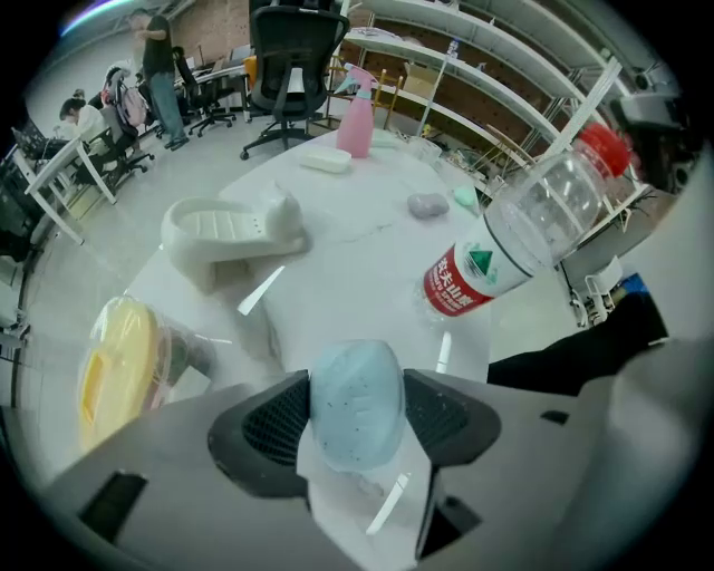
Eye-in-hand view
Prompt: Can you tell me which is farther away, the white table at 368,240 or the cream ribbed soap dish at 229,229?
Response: The white table is further away.

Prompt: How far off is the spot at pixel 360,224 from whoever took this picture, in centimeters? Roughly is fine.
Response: The spot at pixel 360,224 sits about 25cm away.

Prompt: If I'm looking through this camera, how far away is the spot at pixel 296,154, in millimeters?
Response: About 312mm from the camera.

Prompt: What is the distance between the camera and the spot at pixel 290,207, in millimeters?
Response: 170mm from the camera.

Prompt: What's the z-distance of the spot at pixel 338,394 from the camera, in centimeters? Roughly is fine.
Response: Roughly 8cm from the viewpoint.

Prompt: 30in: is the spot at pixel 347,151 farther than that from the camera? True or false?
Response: false

